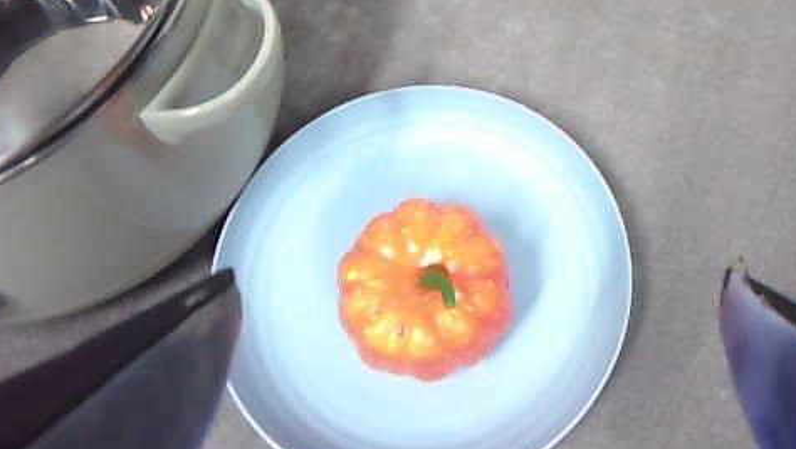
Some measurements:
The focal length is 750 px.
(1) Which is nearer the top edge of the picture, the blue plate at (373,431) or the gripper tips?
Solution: the gripper tips
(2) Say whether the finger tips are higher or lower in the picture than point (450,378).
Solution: higher
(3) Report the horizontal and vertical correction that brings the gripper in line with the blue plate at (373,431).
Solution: left: 4.9 centimetres, down: 17.8 centimetres
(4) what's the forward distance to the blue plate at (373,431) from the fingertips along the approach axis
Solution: around 16.3 centimetres
